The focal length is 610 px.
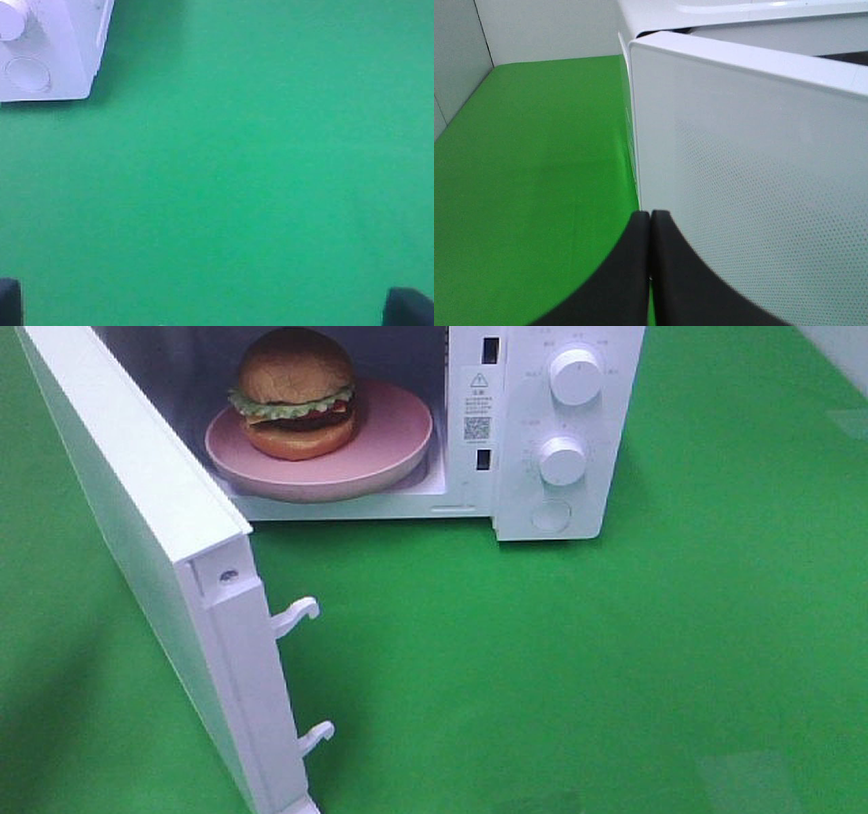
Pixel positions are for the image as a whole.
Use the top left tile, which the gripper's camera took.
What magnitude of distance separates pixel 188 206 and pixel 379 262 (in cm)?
13.7

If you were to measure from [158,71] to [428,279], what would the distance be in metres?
0.292

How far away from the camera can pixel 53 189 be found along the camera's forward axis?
1.511ft

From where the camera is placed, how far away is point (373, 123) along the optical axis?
493 mm

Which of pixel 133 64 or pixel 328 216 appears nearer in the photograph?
pixel 328 216

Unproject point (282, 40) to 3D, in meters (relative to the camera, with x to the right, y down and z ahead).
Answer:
(0.061, -0.114, 0.575)

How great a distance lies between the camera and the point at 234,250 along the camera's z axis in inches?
16.27

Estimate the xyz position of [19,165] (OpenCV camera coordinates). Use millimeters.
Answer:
(-154, 2, 480)

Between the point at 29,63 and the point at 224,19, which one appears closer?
the point at 29,63

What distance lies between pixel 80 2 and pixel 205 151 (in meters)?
0.152

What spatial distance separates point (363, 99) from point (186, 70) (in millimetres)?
157

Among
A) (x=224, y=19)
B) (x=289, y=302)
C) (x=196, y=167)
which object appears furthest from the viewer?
(x=224, y=19)

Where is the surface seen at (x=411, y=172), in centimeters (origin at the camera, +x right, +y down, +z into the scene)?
(14.3, 0.7, 45.5)

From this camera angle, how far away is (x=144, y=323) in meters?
0.380

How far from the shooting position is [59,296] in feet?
1.301

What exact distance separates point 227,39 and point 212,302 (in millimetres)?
282

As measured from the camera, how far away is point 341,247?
1.351ft

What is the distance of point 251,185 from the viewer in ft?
1.485

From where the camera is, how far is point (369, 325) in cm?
37.2

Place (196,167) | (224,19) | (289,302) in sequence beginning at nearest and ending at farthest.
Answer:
(289,302)
(196,167)
(224,19)

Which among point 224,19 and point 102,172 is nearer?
point 102,172

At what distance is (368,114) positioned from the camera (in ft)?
1.641

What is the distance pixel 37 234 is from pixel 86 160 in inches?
2.98
